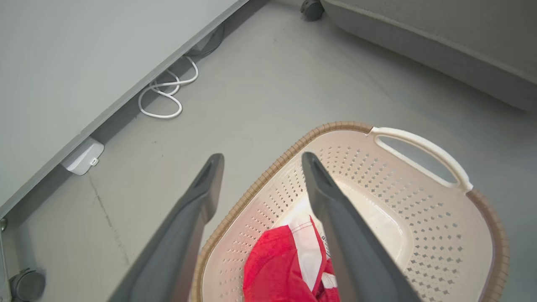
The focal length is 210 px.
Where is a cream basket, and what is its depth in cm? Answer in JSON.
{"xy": [419, 217], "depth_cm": 28.0}
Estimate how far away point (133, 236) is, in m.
0.405
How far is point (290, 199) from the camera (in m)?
0.340
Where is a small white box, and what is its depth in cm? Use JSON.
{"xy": [82, 157], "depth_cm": 48.5}
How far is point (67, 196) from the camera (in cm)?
47.9
